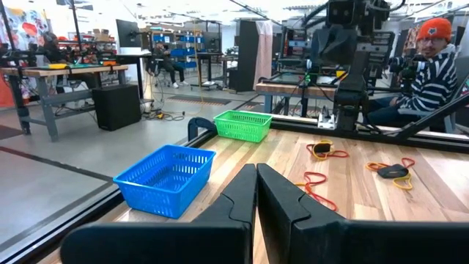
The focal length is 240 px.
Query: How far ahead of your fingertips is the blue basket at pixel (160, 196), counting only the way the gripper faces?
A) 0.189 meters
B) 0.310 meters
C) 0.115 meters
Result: A
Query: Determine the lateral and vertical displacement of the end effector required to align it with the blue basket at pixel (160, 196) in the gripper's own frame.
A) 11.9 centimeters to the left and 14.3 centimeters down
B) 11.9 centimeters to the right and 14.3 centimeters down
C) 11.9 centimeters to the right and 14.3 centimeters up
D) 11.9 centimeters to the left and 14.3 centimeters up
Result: A
